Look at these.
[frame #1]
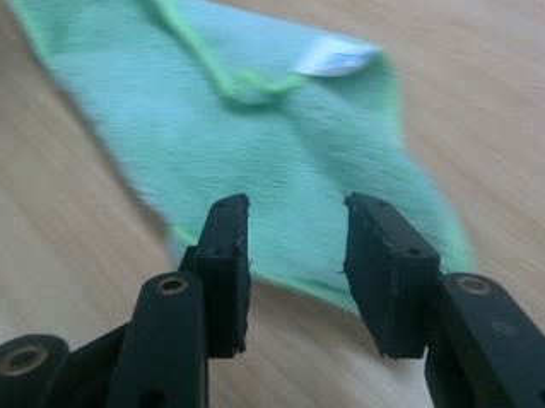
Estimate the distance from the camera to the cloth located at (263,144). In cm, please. 18cm.
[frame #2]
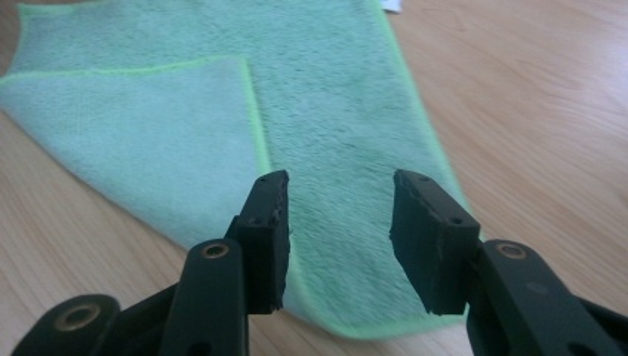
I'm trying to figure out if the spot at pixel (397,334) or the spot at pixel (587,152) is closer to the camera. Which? The spot at pixel (397,334).
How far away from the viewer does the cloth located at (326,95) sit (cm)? 19cm.
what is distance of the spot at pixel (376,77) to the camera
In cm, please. 19cm.
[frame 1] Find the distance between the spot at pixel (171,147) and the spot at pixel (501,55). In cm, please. 19cm.
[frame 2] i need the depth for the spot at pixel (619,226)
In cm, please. 15cm.
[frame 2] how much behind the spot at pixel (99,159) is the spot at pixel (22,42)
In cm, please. 5cm.
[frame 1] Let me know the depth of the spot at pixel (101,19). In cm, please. 22cm.
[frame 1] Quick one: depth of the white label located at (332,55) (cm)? 19cm.
